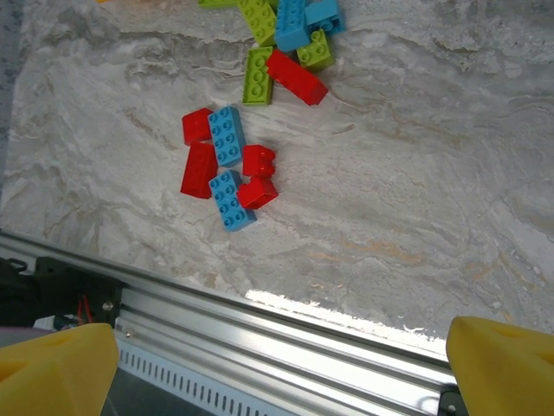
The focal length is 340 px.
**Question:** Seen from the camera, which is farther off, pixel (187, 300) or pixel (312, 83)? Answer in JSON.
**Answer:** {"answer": "pixel (187, 300)"}

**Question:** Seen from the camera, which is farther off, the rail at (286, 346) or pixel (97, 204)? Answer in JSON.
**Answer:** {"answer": "pixel (97, 204)"}

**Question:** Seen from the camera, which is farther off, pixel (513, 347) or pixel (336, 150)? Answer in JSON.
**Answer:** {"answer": "pixel (336, 150)"}

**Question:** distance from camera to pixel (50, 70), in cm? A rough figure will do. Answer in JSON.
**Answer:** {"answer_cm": 57}

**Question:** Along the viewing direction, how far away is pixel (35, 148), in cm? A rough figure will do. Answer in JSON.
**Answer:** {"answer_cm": 58}

